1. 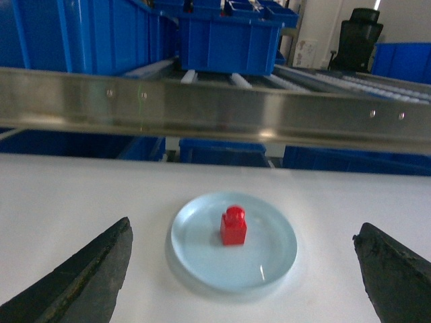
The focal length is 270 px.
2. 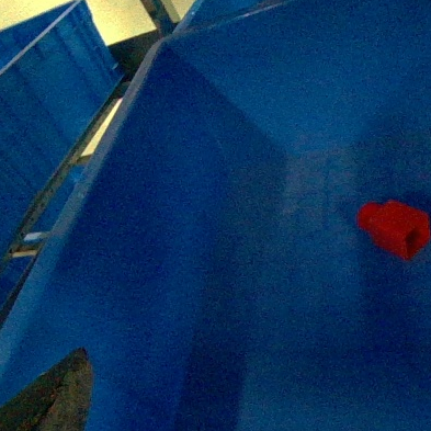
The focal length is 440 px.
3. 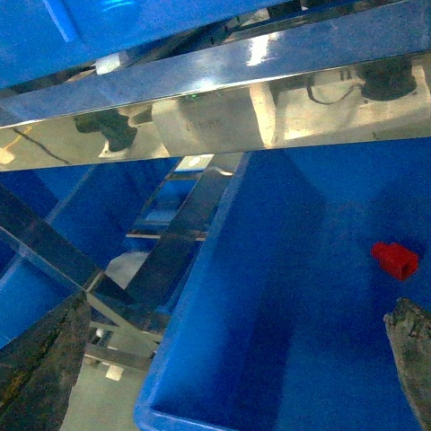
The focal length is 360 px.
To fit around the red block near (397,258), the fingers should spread four centimetres.
